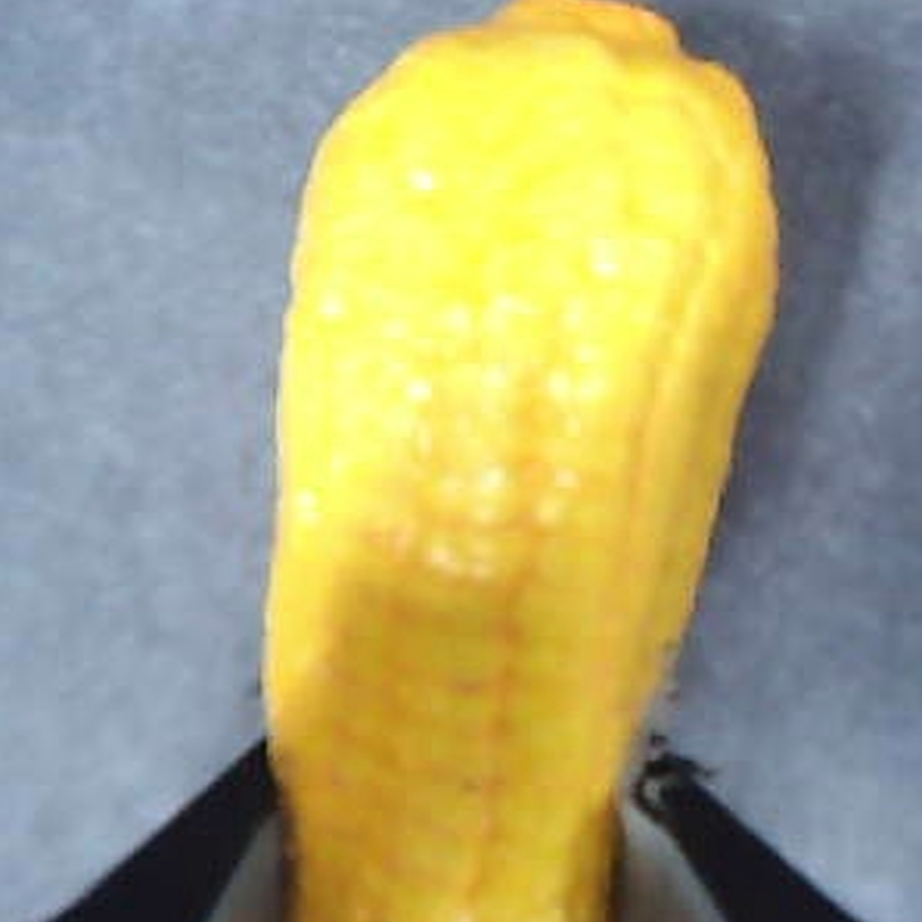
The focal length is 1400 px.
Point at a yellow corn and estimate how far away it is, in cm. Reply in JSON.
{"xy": [538, 218], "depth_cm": 10.2}
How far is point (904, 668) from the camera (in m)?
0.148
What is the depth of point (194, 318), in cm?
15.8
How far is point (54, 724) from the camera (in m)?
0.164
